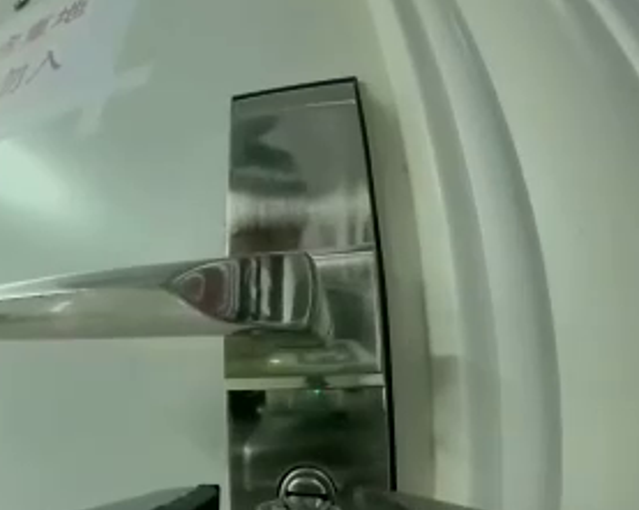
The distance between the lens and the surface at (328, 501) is 4.0 inches.
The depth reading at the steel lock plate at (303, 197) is 5.9 inches.
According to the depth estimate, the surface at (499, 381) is 3.9 inches from the camera.
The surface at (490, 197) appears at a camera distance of 4.7 inches.
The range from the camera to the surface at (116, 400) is 5.3 inches.
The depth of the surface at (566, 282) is 3.9 inches.
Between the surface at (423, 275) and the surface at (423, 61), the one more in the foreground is the surface at (423, 275).
